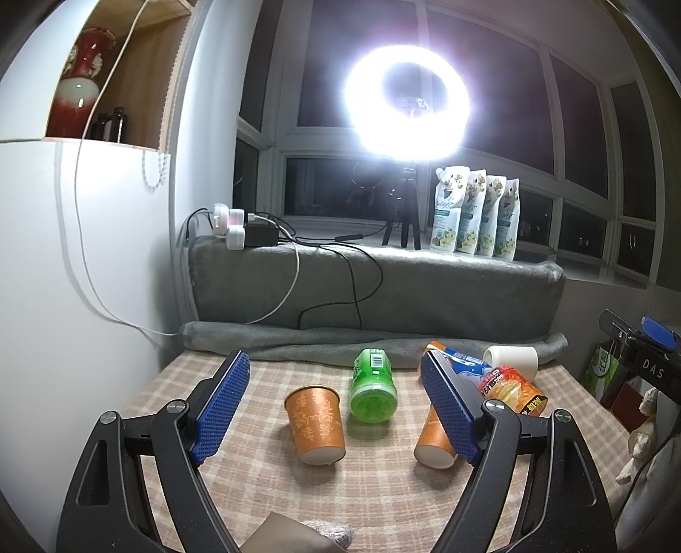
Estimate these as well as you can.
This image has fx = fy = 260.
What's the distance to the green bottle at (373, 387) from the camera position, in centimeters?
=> Roughly 31.3 cm from the viewpoint.
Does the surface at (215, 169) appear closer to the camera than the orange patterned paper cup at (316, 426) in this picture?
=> No
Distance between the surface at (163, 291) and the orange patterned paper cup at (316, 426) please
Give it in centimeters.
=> It's about 41.2 cm.
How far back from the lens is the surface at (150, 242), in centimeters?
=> Maybe 40.1 cm.
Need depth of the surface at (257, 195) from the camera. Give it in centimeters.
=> Estimated at 110.0 cm.
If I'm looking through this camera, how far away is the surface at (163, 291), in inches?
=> The surface at (163, 291) sits about 17.9 in away.
